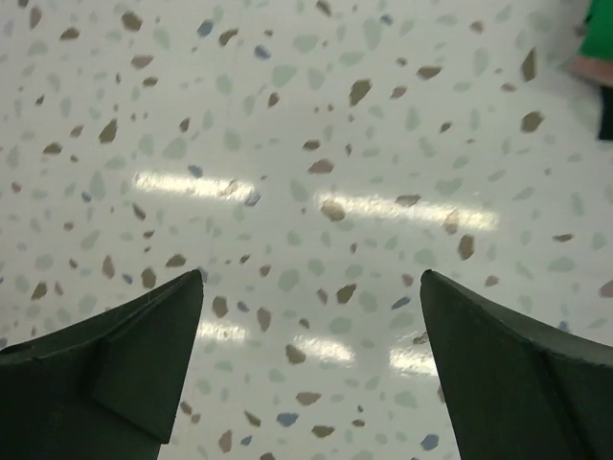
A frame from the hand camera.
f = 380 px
1. What is the current distance between the fingertips and the green cloth at <597, 45>?
A: 8.5 centimeters
B: 24.6 centimeters
C: 14.5 centimeters
D: 5.0 centimeters
B
